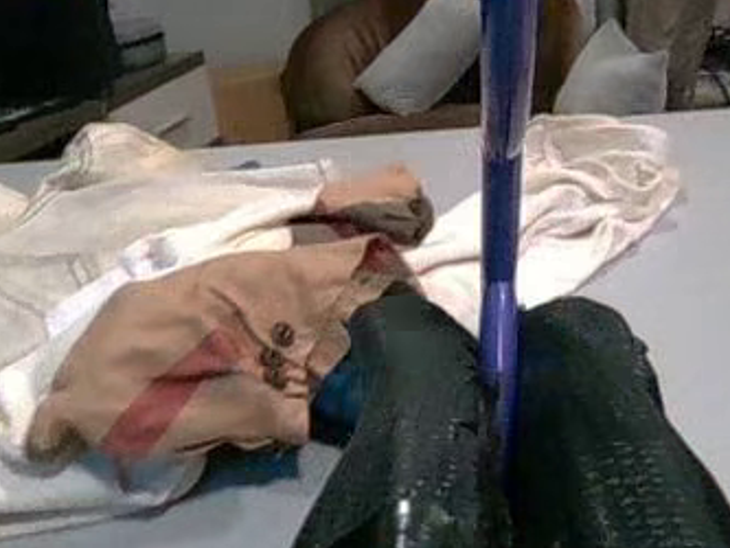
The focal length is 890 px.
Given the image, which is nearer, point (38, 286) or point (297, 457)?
point (297, 457)

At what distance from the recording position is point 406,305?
9.4 cm

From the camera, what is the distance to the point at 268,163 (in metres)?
0.83

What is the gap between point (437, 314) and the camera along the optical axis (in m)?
0.09

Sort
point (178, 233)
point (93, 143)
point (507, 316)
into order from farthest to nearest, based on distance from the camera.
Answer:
point (93, 143) → point (178, 233) → point (507, 316)

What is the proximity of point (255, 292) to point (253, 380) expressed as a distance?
4.6 centimetres

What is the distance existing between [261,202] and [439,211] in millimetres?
212

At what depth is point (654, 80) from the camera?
1.36 meters

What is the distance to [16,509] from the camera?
357 millimetres

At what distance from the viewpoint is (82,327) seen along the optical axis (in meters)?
0.40

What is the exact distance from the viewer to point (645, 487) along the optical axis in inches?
2.53

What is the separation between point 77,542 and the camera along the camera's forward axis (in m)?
0.36

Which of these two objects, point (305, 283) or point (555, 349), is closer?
point (555, 349)

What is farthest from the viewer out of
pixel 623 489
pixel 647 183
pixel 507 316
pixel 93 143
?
pixel 93 143

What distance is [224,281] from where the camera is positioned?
0.37m

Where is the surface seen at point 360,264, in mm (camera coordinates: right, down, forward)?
(-2, -4, 387)

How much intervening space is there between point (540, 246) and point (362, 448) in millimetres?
479

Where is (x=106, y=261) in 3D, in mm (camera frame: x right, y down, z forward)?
(-132, -6, 466)

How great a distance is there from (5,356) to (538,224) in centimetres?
31.1

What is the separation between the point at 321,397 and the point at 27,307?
16.7 centimetres

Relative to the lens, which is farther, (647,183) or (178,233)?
(647,183)

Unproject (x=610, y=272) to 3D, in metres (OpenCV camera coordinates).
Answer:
(0.143, -0.001, 0.514)

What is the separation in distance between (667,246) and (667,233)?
0.81 inches
